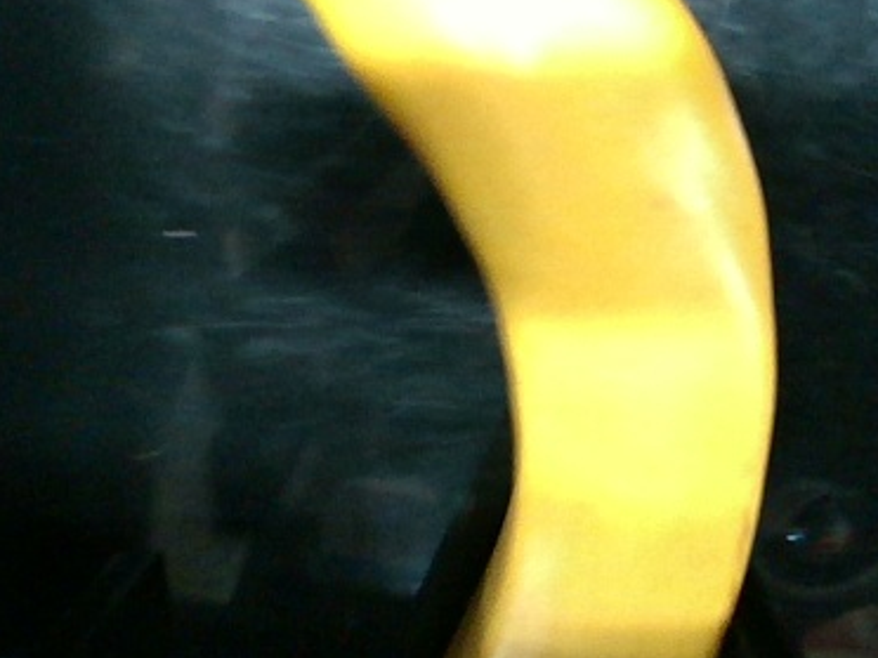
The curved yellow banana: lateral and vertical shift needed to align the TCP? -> The in-plane displacement between the gripper axis and the curved yellow banana amounts to 1.8 centimeters right and 8.3 centimeters up.
